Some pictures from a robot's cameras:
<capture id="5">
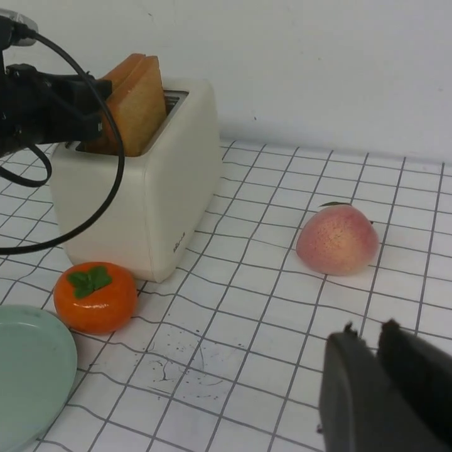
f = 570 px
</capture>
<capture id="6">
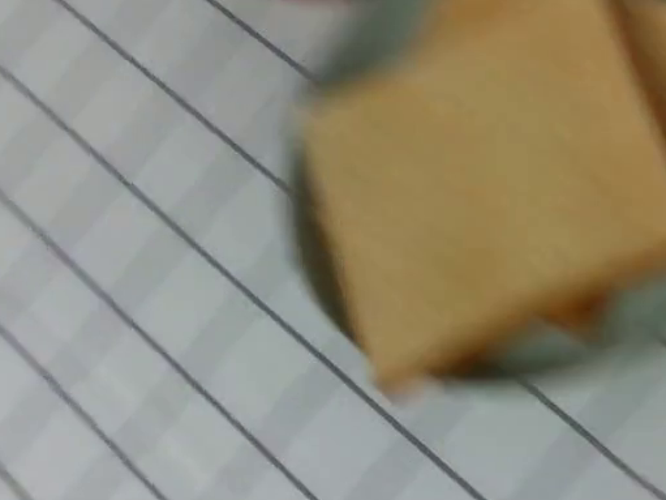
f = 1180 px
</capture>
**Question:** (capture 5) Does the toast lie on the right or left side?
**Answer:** left

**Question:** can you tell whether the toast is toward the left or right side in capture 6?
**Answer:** right

